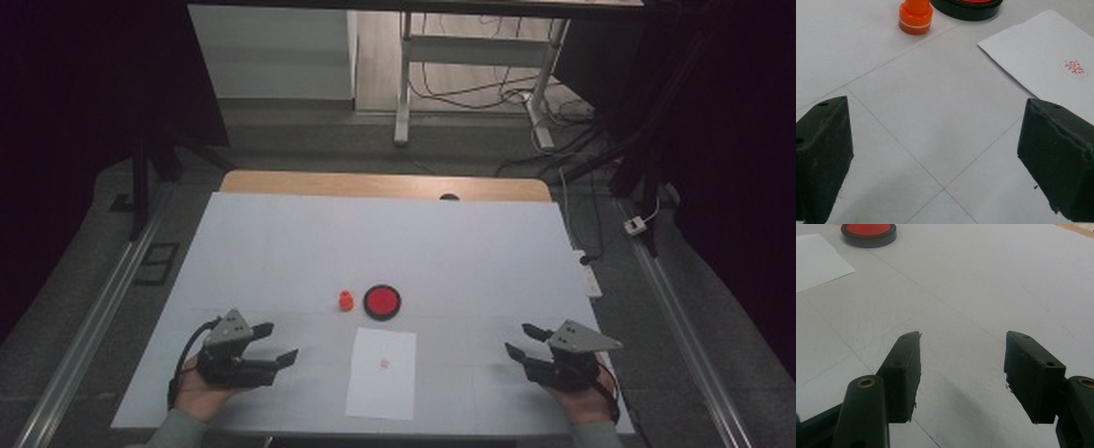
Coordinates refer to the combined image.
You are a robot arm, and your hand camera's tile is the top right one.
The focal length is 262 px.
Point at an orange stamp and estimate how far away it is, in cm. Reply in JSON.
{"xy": [915, 13], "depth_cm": 19.3}
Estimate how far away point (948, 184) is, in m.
0.14
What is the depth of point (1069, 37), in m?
0.23
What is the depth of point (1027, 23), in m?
0.23
